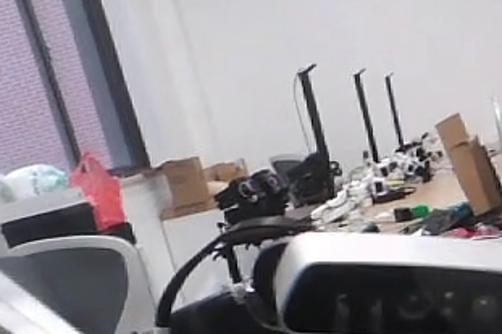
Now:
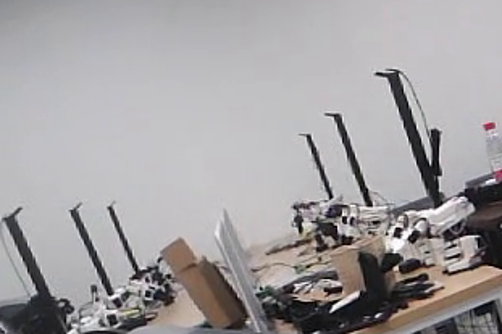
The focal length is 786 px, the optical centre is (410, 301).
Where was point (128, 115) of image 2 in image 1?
out of view
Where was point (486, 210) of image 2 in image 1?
out of view
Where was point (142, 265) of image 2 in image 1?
[407, 140]
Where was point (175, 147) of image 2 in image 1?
[458, 22]
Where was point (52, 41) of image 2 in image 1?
out of view
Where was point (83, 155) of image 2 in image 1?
[370, 22]
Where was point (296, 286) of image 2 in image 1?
out of view
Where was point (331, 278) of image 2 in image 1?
out of view
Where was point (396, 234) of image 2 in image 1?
out of view
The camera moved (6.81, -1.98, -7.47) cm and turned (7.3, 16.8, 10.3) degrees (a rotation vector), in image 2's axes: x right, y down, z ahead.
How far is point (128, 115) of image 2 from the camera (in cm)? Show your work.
Same point in image 1: out of view, so can't triangulate
Depth ≈ 451.9 cm
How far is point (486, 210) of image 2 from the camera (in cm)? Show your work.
Same point in image 1: out of view, so can't triangulate
Depth ≈ 215.3 cm
